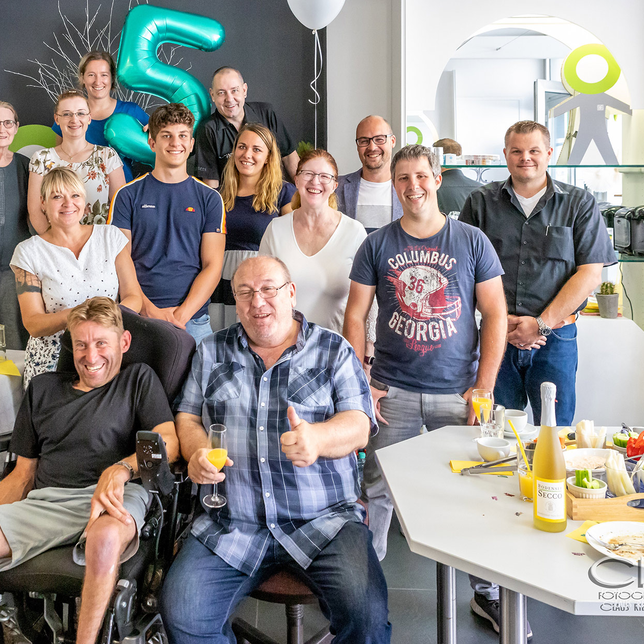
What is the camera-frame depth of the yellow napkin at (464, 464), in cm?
188.5
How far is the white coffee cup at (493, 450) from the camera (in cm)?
189.6
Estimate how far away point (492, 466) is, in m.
1.834
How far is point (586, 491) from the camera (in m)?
1.562
